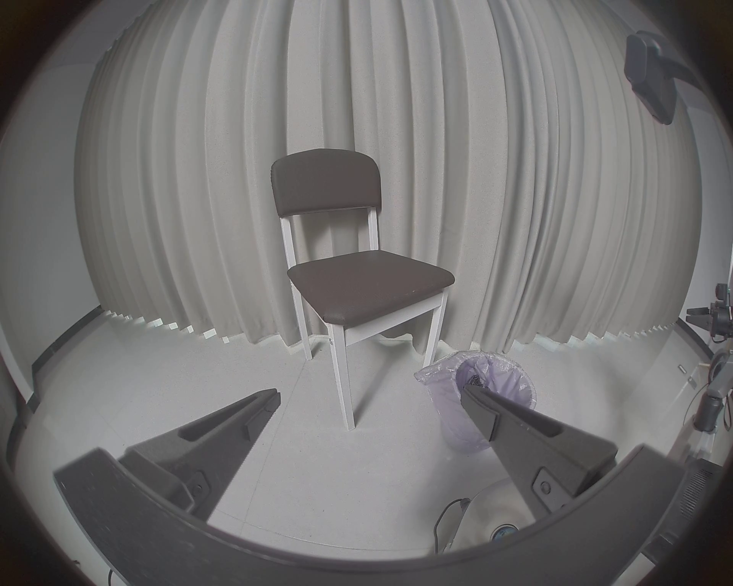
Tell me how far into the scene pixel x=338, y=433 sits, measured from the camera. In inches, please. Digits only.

20.9

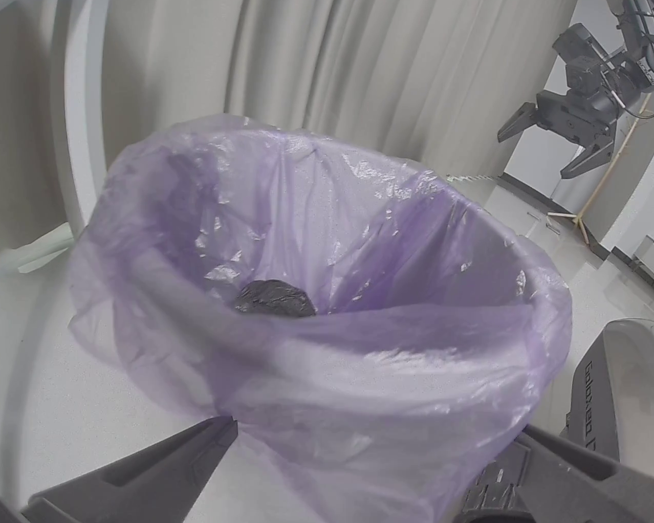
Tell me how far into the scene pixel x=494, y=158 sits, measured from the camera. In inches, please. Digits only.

74.4

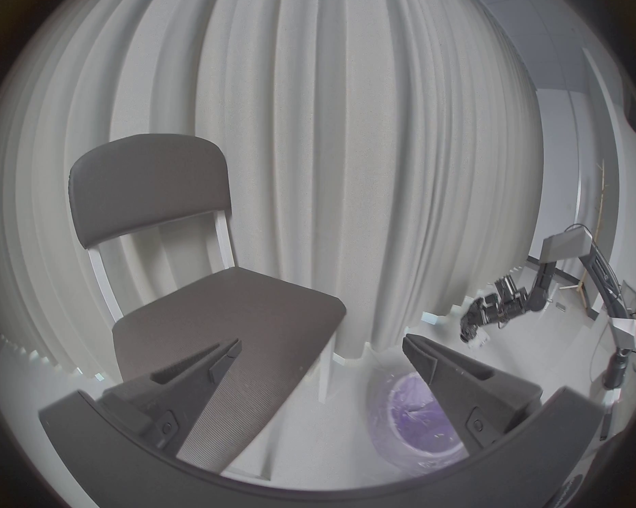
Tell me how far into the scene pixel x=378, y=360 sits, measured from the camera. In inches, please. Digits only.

26.4

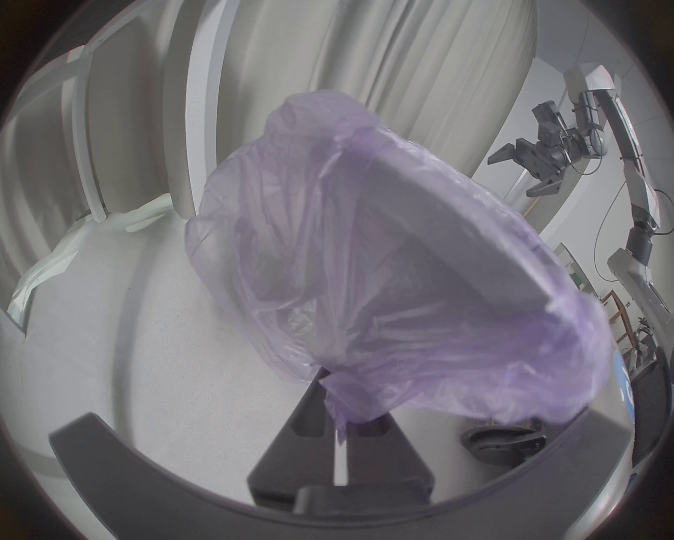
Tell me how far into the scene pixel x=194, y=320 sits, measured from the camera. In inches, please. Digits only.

8.0

